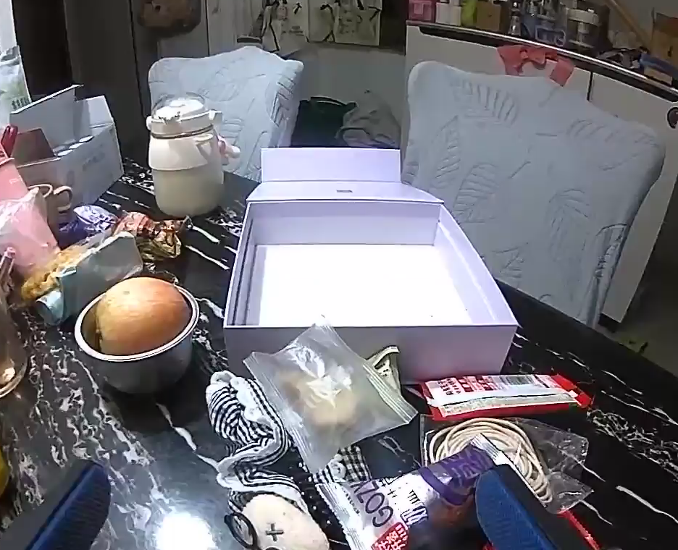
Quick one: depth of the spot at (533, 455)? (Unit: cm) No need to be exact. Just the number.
26
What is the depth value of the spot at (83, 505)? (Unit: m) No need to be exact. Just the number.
0.08
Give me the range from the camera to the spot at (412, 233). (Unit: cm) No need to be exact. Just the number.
51
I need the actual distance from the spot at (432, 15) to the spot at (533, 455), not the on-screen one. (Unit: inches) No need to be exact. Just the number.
71
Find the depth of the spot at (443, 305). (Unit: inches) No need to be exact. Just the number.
17
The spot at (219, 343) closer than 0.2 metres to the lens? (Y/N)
N
